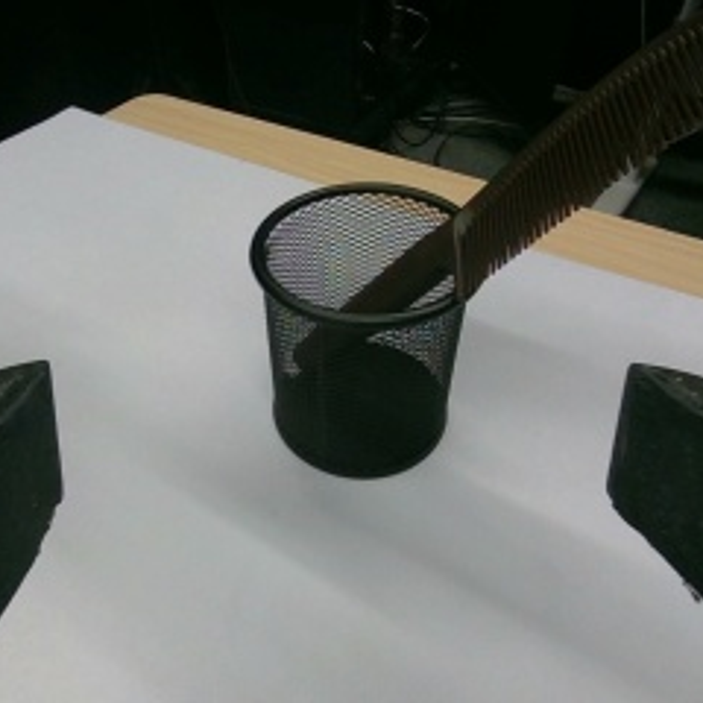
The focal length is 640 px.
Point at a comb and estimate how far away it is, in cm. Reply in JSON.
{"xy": [672, 86], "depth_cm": 17.1}
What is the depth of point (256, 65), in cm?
159.5
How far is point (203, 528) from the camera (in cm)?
27.1
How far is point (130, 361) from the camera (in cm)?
34.5
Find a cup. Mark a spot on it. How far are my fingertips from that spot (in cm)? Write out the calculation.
Where the fingertips would meet: pixel (327, 388), depth ≈ 11.2 cm
Cup: pixel (361, 367), depth ≈ 23.5 cm
Ahead = object depth − fingertip depth = 23.5 − 11.2 = 12.3 cm
Right of the fingertips ≈ 2.2 cm
Down from the fingertips ≈ 0.0 cm
Distance = √(ahead² + right² + down²) = √(12.3² + 2.2² + 0.0²) = 12.5 cm
